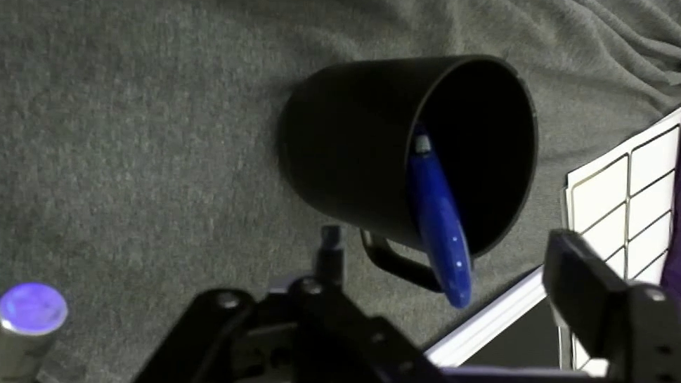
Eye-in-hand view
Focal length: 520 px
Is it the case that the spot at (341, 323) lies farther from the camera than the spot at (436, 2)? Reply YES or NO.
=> NO
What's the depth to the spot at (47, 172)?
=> Approximately 0.217 metres
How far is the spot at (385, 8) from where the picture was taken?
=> Approximately 0.286 metres
